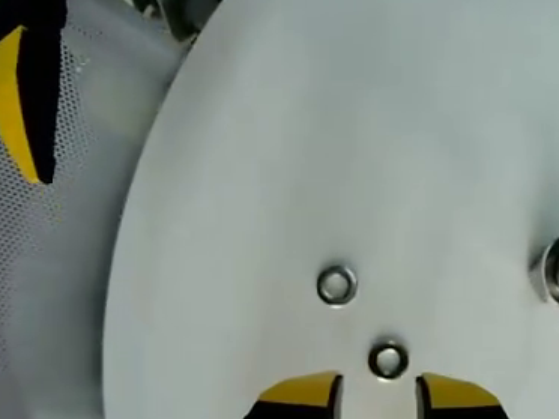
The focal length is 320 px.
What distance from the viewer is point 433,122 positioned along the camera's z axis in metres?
0.15

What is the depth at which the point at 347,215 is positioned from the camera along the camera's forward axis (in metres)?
0.15

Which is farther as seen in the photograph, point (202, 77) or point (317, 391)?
point (202, 77)

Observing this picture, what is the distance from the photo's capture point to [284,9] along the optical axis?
0.682 ft

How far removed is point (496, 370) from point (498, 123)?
13.4cm

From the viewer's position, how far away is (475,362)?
115mm

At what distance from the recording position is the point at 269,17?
8.23 inches

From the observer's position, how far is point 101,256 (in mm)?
196

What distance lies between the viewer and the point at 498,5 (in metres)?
0.17

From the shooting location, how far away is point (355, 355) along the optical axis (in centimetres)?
13.3

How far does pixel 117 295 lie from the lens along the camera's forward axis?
180 millimetres

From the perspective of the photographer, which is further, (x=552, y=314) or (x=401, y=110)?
(x=401, y=110)

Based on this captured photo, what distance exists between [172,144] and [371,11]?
0.527ft

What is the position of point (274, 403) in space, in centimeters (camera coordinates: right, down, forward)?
(-0.4, 5.4, 7.8)

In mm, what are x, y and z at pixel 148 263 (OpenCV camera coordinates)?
(-80, 30, 178)

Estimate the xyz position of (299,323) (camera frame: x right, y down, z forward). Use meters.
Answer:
(0.008, 0.054, 0.145)

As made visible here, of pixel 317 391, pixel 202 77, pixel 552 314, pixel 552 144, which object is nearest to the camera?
pixel 317 391

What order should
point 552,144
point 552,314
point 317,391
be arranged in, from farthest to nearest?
point 552,144
point 552,314
point 317,391

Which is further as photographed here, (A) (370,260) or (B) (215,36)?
(B) (215,36)

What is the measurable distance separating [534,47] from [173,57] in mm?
262

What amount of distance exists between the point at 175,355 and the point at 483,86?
9.26 inches

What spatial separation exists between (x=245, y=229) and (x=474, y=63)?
168mm

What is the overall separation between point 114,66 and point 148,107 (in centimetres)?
4.2
